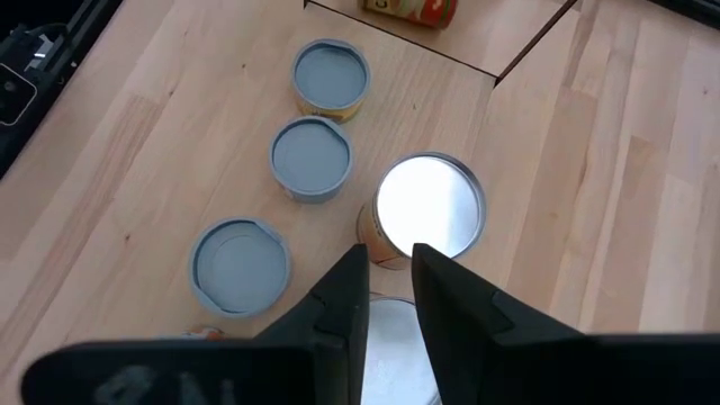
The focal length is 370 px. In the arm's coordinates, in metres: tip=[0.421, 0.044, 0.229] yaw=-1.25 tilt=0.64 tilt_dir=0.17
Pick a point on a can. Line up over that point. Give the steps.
Can: at (423, 208)
Spot straight below the gripper: (347, 289)
Error right in the picture ≈ 0.035 m
Error up in the picture ≈ 0.042 m
Picture right, in the arm's axes = (cos(yaw), sin(yaw)) = (cos(-1.25), sin(-1.25)) = (0.315, -0.949)
Picture up, in the arm's axes = (-sin(yaw), cos(yaw)) = (0.949, 0.315)
Move = error right · picture right + error up · picture up = 0.035 · (0.315, -0.949) + 0.042 · (0.949, 0.315) = (0.051, -0.020) m
New position = tip + move = (0.421, 0.044) + (0.051, -0.020) = (0.472, 0.024) m
Distance to move = √(0.051² + (-0.020)²) = 0.055 m
Lined up already (within 0.02 m)? 0.055 ≥ 0.02, so no
